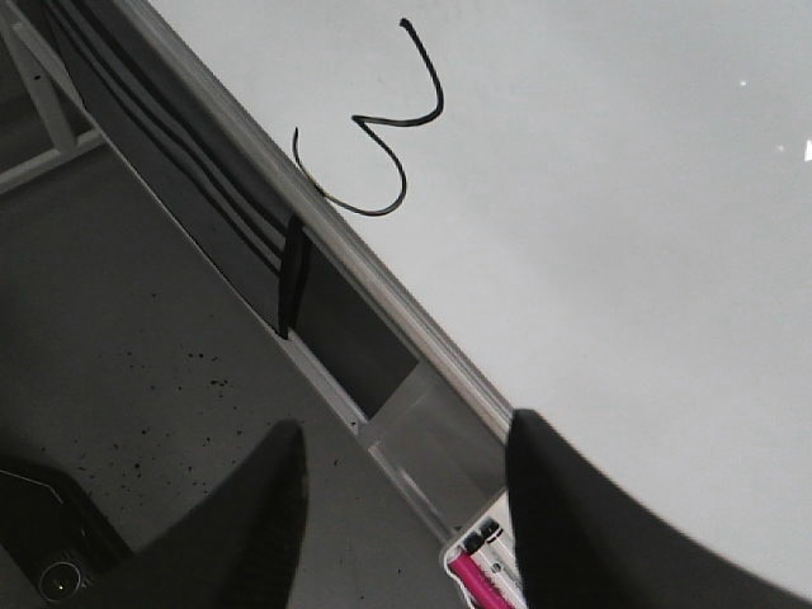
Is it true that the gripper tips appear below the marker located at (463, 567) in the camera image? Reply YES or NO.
NO

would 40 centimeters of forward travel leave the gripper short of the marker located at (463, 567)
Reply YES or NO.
NO

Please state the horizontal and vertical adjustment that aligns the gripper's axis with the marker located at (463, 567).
right: 39 millimeters, down: 261 millimeters

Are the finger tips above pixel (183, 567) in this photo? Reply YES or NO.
YES

